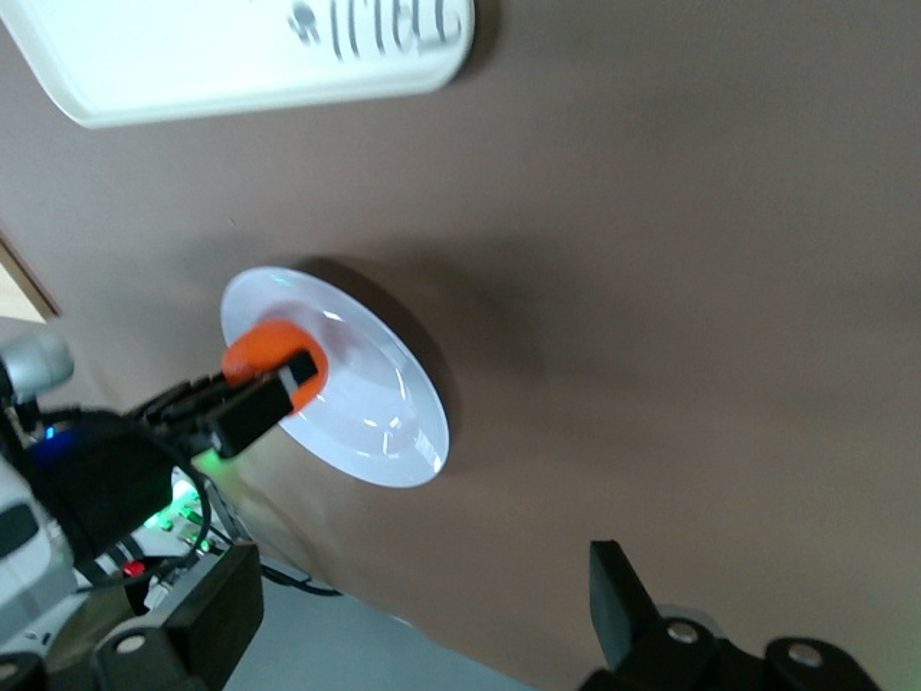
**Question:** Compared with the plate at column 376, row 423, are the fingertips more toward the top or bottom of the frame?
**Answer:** The fingertips are nearer the bottom of the frame than the plate at column 376, row 423.

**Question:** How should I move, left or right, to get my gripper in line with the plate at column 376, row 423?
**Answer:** Pretty sure it's left.

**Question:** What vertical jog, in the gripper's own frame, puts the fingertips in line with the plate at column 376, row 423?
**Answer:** The gripper should go 4.2 centimetres down.

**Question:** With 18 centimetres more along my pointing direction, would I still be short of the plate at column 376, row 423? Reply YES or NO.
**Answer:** YES

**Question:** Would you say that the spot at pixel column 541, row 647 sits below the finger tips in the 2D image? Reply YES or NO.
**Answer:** YES.

